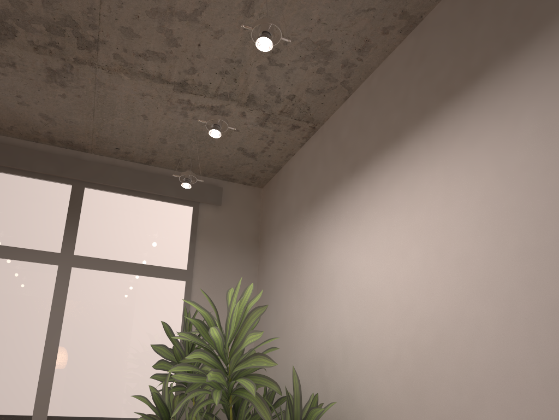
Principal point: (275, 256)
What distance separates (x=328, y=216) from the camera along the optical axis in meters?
3.23

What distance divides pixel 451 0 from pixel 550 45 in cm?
76

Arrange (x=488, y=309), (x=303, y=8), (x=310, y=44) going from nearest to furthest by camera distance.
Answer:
(x=488, y=309) → (x=303, y=8) → (x=310, y=44)

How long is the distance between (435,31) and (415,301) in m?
1.33

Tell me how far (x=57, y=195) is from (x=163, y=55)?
1.70 m

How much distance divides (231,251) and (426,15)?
8.39 feet

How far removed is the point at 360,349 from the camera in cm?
262

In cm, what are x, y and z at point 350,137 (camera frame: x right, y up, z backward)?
(48, 76, -309)

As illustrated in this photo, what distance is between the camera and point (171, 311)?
13.3 feet

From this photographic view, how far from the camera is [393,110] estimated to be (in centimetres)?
265

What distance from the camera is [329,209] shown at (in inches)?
127

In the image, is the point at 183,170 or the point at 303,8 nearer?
the point at 303,8

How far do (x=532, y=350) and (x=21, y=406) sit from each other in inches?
134

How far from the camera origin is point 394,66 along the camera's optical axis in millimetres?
2703

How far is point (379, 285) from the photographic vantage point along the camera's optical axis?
2.53m

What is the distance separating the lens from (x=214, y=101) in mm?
3300

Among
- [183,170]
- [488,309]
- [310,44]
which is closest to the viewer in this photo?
[488,309]

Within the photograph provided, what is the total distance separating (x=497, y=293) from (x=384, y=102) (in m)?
1.41

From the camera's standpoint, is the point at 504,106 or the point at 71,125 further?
the point at 71,125

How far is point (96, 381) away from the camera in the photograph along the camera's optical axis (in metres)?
3.73

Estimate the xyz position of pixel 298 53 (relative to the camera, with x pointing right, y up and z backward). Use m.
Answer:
(0.13, 1.18, -2.80)

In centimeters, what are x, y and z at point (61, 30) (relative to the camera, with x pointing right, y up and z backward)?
(-120, 127, -270)

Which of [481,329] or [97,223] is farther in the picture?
[97,223]
